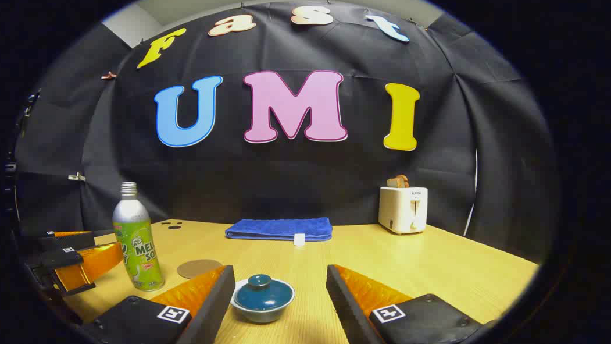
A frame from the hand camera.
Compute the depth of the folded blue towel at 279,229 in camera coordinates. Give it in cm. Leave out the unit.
61.2

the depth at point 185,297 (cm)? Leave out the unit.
6.7

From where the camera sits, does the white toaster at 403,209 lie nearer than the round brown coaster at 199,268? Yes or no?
No.

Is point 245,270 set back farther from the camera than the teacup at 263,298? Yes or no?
Yes.

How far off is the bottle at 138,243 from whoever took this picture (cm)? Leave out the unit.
15.9

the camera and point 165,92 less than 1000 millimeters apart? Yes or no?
Yes.

